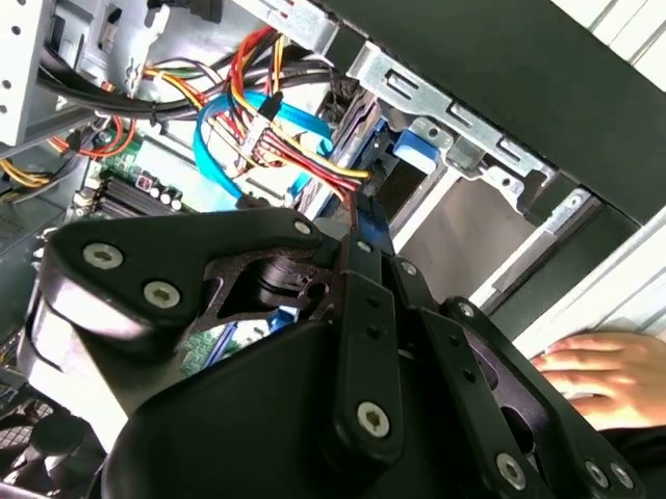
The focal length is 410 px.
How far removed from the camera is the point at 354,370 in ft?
0.236

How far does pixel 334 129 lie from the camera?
0.262 meters

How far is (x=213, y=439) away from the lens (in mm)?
58

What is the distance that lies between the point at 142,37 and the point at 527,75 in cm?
20.8

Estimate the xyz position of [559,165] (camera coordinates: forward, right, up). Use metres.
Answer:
(0.142, 0.079, 0.028)

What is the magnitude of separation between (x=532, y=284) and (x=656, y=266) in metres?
0.278

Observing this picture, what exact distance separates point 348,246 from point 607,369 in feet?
1.211

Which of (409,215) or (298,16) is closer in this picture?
(298,16)

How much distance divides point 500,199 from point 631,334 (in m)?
0.266

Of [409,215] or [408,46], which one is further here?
[409,215]

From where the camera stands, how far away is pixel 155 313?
2.63 inches

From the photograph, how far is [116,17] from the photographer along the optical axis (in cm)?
22.8

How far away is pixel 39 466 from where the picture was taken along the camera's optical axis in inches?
12.44

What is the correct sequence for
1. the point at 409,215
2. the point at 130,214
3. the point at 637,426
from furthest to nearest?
the point at 637,426 → the point at 130,214 → the point at 409,215

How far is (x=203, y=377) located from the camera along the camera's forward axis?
6.7 centimetres

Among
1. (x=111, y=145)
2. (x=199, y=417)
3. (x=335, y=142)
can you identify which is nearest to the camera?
(x=199, y=417)

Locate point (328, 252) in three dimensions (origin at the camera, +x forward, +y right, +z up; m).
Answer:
(0.123, -0.001, -0.001)

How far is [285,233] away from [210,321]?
0.094ft

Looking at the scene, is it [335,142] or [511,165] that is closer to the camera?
[511,165]

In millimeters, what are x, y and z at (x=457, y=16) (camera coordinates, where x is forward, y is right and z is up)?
(121, 37, 69)

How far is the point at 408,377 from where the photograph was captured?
0.089 metres

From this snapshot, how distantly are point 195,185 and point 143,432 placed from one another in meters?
0.285

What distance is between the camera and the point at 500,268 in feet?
0.562
